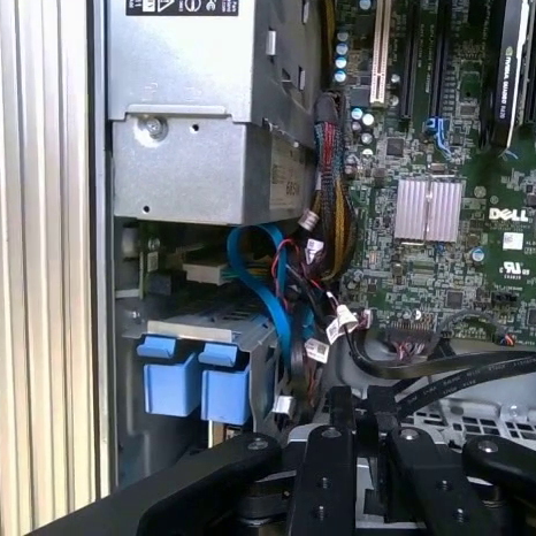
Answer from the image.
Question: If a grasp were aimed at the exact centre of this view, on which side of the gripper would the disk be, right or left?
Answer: left

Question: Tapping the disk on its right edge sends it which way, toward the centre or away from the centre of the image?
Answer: away from the centre

